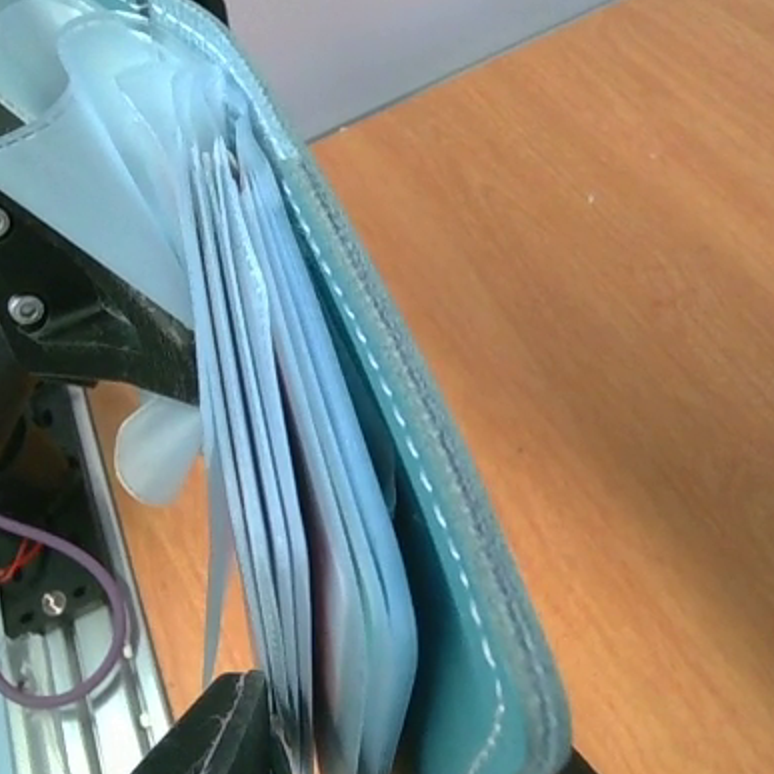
* **the card holder at x=385, y=463 separation from fingertips:** 3.4 cm
